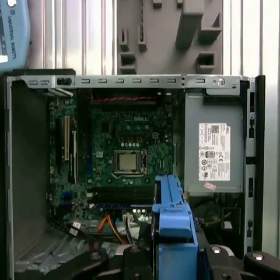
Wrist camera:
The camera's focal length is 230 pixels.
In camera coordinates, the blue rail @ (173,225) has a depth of thirteen centimetres.
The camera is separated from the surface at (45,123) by forty-six centimetres.
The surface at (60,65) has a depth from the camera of forty-eight centimetres.
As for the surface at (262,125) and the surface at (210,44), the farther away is the surface at (210,44).
